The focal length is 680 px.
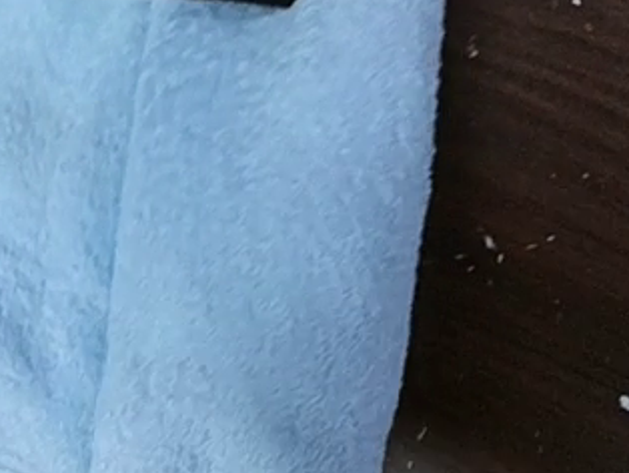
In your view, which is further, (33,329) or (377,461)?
(33,329)

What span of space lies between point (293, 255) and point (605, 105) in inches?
3.83

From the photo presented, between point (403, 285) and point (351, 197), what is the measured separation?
2.3 centimetres

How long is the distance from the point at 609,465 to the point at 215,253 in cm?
12.3

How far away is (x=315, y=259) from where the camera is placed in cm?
14.9

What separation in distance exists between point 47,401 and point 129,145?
0.073 m

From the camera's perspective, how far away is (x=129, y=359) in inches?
6.04

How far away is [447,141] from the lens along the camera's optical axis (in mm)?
179

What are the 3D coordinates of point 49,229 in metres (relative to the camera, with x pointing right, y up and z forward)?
(-0.072, 0.001, 0.177)

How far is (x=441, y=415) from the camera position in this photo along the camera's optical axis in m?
0.178

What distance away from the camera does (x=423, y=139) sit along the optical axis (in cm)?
15.5

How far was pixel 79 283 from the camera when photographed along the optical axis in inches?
6.84

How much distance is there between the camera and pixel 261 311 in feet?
0.489

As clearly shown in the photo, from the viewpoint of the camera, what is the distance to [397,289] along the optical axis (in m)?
0.152

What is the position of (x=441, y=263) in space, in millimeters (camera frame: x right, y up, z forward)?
(34, -7, 179)

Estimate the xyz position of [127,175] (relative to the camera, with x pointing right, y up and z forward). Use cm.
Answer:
(-4.5, 1.5, 16.0)

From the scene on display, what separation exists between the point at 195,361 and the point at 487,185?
88 mm

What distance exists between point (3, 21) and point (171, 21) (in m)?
0.059

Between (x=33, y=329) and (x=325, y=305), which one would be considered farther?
(x=33, y=329)

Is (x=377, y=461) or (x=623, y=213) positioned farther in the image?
(x=623, y=213)

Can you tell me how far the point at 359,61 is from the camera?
152 mm
